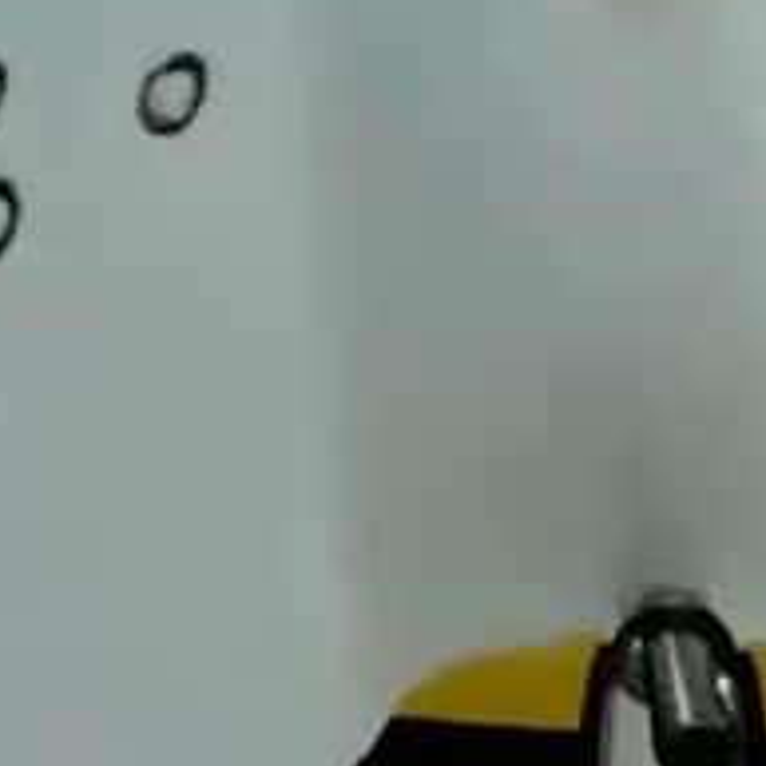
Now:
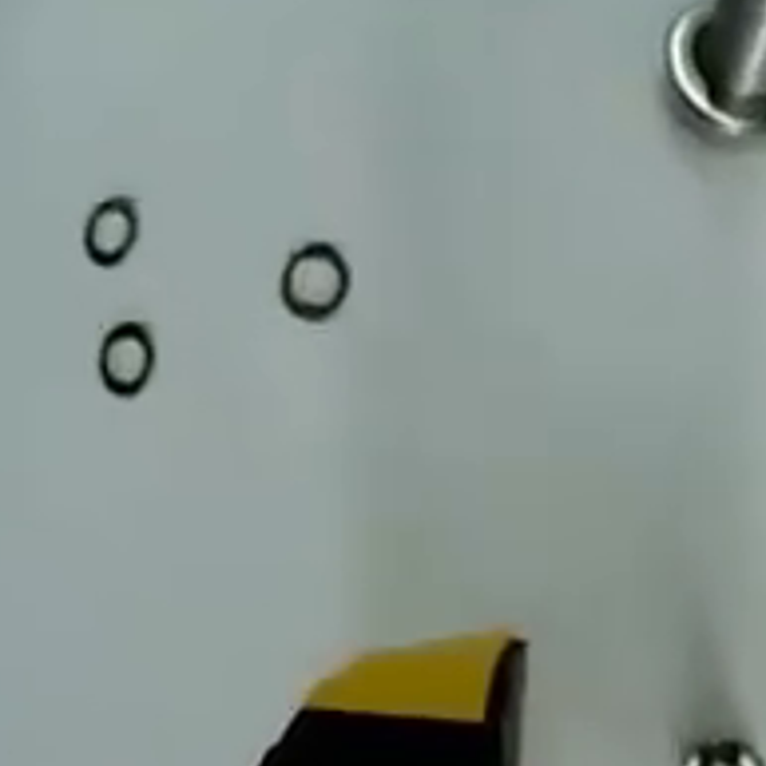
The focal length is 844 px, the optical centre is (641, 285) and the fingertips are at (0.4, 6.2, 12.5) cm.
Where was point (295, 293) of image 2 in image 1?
[154, 111]
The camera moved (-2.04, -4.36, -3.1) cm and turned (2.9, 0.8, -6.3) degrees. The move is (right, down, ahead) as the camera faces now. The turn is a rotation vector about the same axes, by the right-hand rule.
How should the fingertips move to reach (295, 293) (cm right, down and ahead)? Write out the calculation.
In image 1: (154, 111)
Lens distortion: too large to triangulate
Estimated depth: about 19.1 cm
Right of the camera: about -8.3 cm
Down from the camera: about 0.2 cm
Offset = (right, down, depth) - fingertips = (-8.3, 0.2, 19.1) - (0.4, 6.2, 12.5) = (-8.7, -6.0, 6.6) cm
Between the fingers? no
